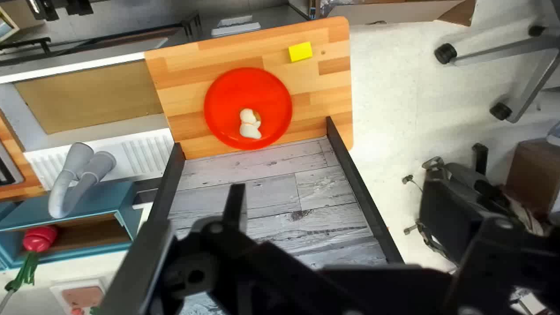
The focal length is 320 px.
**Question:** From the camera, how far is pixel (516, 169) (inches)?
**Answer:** 59.1 in or so.

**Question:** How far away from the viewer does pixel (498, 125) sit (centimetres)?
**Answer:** It's 140.1 cm away.

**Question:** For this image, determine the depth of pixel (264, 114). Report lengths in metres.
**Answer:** The depth is 0.677 m.

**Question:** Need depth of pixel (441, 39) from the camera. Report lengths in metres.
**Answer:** It's about 1.199 m away.

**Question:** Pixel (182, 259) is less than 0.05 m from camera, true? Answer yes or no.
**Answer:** No

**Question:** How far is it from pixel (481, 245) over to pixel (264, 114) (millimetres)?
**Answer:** Roughly 599 mm.

